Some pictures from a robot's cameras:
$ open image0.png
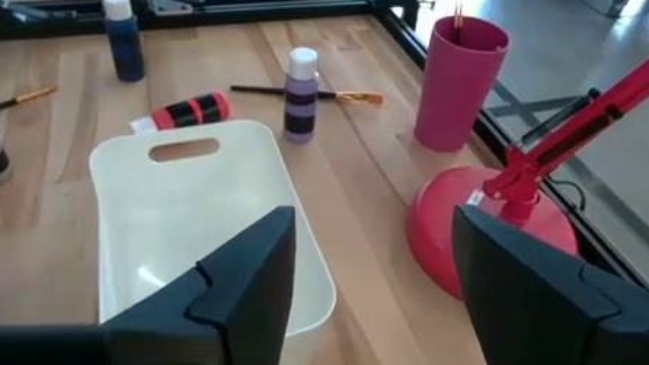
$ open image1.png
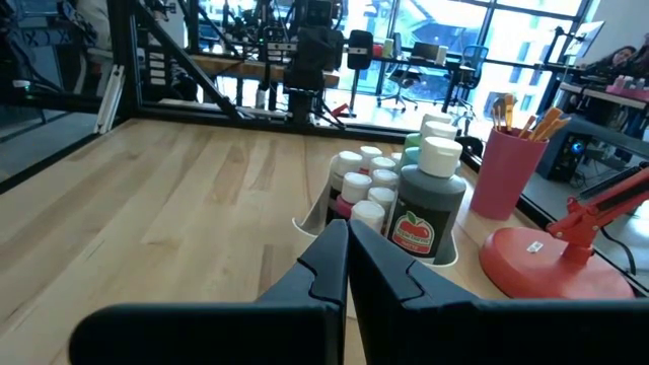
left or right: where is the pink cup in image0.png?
Right.
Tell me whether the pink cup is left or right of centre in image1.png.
Right.
